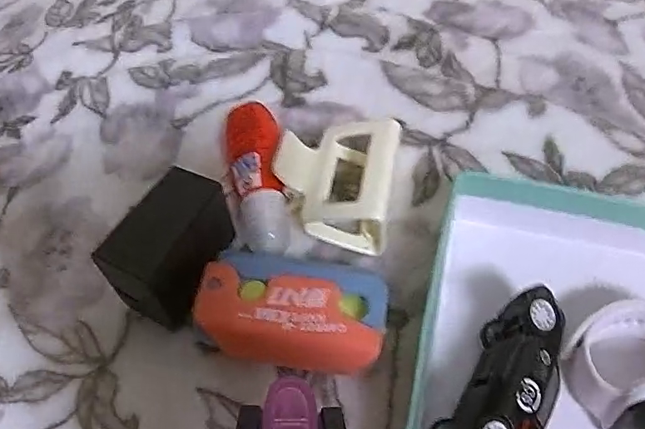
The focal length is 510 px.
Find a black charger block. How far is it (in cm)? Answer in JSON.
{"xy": [156, 253], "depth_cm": 17.7}
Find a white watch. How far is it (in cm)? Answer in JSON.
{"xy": [637, 362], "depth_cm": 16.6}
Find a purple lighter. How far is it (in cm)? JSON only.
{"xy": [290, 426], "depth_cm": 10.6}
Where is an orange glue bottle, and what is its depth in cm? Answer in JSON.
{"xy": [249, 130], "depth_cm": 22.2}
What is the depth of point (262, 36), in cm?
27.2
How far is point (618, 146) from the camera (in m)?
0.205
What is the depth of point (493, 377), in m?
0.154
